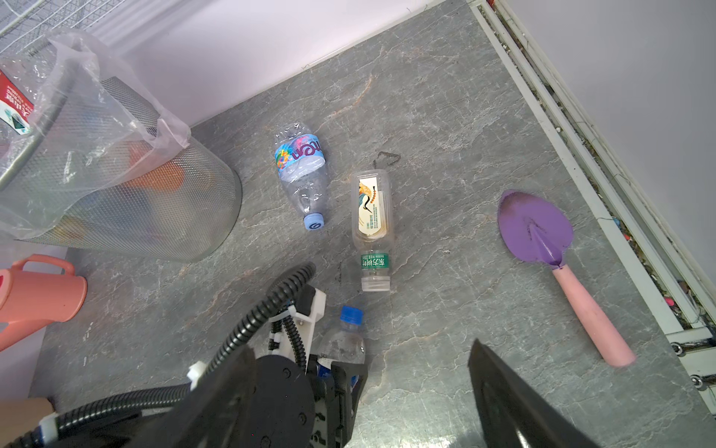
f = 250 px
The left/right displacement of the bottle at 299,157 relative to the tool tip is 10.8 cm to the left.
Moving straight along its axis, the tool tip reaches the level of the bottle at 299,157 after 37.0 cm.
